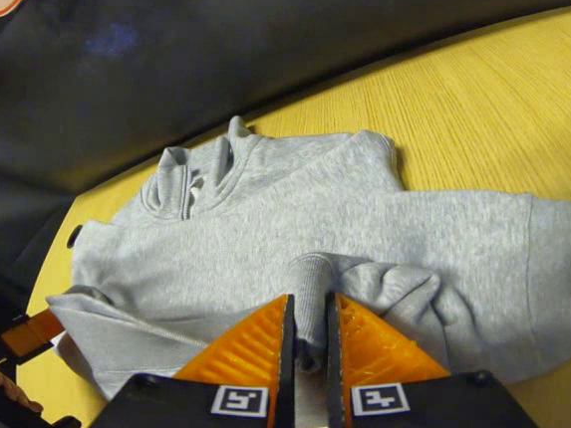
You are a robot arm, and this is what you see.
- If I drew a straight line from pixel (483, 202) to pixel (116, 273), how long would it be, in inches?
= 13.2
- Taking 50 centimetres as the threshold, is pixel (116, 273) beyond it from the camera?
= No.
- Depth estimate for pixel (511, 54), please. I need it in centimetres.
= 19.7
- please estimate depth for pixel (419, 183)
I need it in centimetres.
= 19.5
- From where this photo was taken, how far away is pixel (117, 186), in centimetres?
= 47.9
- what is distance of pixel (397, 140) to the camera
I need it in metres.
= 0.225
